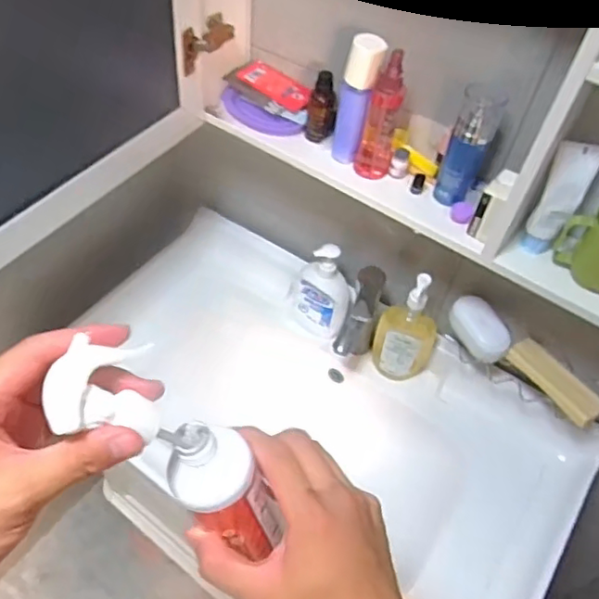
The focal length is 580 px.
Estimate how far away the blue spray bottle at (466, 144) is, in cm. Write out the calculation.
Edge pixels: (489, 85), (450, 206)
Physical span ≈ 15.4 cm
Span in the image = √((489 − 450)² + (206 − 85)²) = 127 px
Depth = focal length × physical span / span in the image = 580 × 15.4 / 127 = 70.3 cm
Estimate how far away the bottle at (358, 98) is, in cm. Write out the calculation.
Edge pixels: (373, 33), (335, 160)
Physical span ≈ 17.0 cm
Span in the image = √((373 − 335)² + (160 − 33)²) = 133 px
Depth = focal length × physical span / span in the image = 580 × 17.0 / 133 = 74.1 cm
